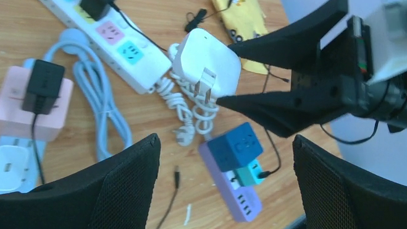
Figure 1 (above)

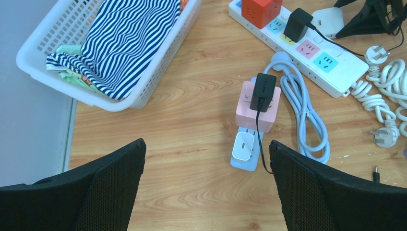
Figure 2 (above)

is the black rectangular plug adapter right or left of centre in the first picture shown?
Left.
